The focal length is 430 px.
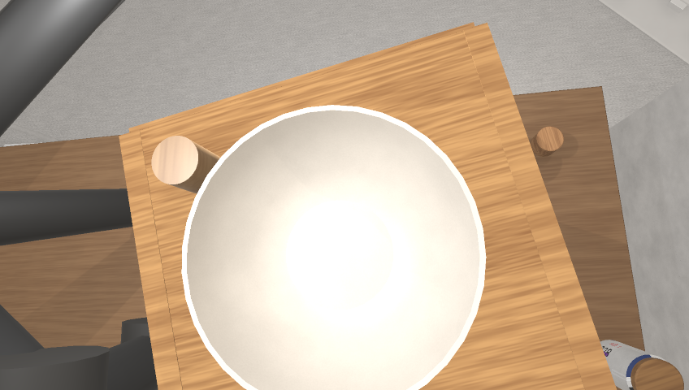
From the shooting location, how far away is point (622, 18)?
4.830 ft

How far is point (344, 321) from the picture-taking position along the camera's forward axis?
0.26m

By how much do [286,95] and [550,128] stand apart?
0.63m

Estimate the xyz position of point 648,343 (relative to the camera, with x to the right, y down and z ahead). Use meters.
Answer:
(0.730, 0.356, 1.020)

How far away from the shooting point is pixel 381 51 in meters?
0.29

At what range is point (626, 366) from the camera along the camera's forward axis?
62.1 cm

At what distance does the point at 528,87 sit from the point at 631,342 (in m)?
0.99

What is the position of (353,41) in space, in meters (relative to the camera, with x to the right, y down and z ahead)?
(0.032, -0.578, 1.604)

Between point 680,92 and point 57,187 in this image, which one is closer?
point 680,92

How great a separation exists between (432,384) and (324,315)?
0.247 ft

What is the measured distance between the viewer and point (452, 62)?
0.919 ft

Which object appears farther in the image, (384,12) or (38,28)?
(384,12)

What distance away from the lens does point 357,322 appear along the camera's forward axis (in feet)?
0.84

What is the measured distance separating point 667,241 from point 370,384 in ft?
3.20

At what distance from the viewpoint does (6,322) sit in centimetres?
47.5

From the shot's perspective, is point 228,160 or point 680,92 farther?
point 680,92

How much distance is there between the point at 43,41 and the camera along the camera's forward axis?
385mm
